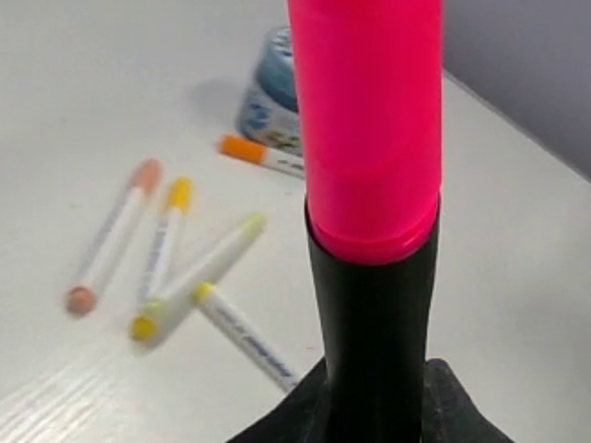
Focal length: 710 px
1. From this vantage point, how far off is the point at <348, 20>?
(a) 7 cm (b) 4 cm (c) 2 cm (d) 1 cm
a
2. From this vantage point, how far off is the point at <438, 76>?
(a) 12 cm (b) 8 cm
b
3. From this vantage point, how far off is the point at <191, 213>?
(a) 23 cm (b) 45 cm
b
